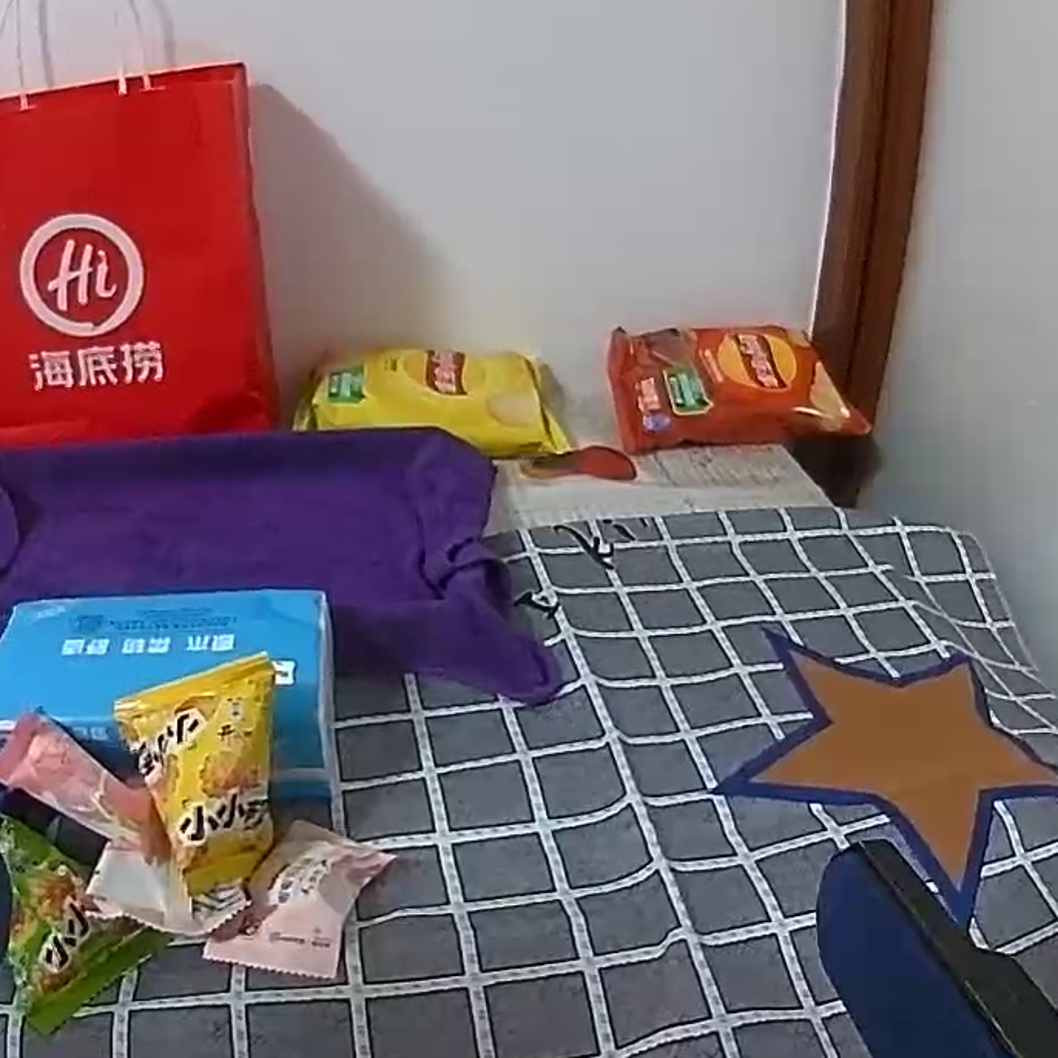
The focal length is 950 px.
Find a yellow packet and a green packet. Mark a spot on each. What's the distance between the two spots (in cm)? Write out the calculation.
Yellow packet: at (195, 734), depth ≈ 34.2 cm
Green packet: at (67, 958), depth ≈ 30.7 cm
Gap in the image plane ≈ 9.1 cm
Depth gap = 34.2 − 30.7 = 3.5 cm
Distance = √(gap in the image plane² + depth gap²) = √(9.1² + 3.5²) = 9.7 cm
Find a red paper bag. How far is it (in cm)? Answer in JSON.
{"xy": [84, 227], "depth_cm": 55.1}
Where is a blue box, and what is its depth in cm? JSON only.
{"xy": [67, 659], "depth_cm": 39.4}
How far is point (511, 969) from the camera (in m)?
0.324
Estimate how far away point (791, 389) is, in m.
0.681
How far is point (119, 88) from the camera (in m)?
0.576
